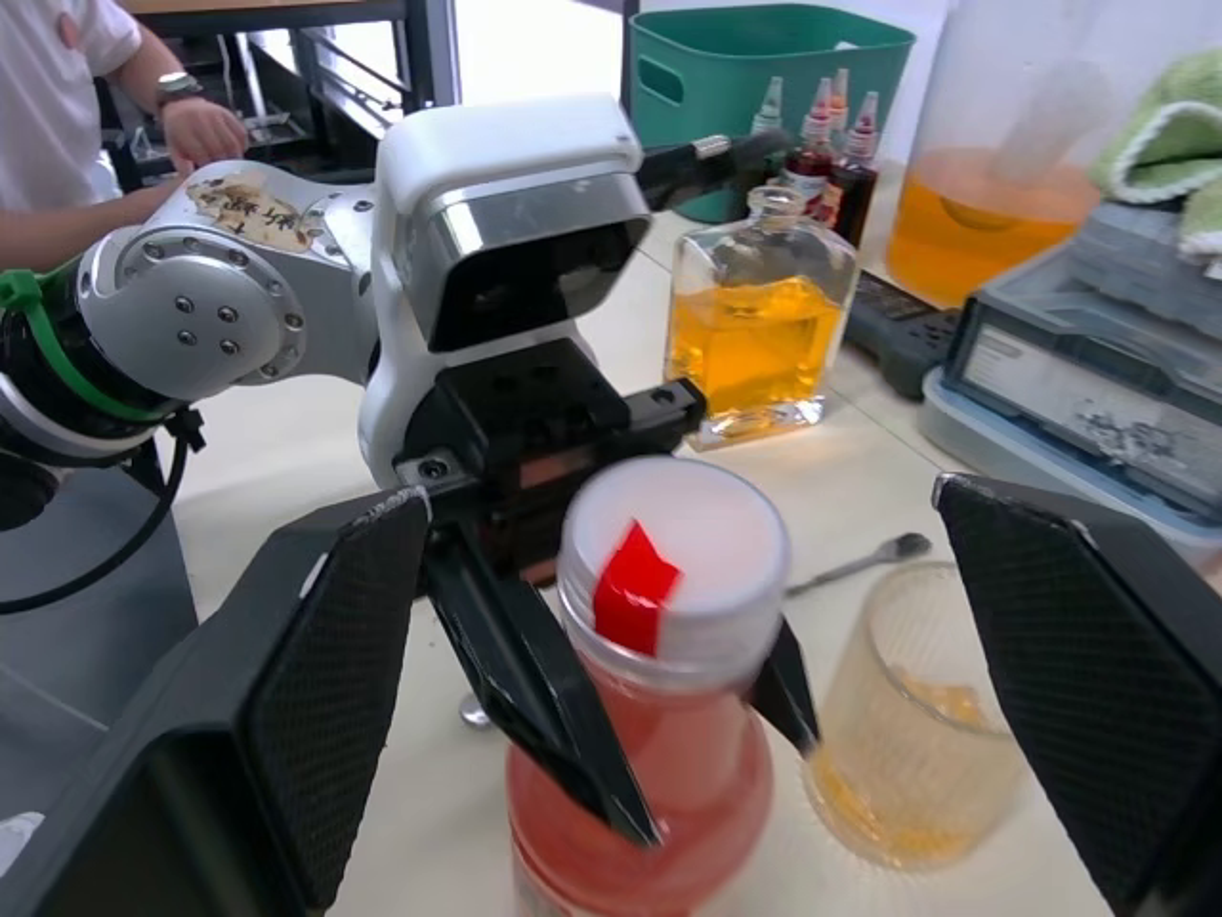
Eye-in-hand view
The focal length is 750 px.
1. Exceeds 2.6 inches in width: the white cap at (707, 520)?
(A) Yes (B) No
B
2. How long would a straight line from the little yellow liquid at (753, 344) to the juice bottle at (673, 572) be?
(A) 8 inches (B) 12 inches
B
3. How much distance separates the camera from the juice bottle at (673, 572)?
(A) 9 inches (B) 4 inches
B
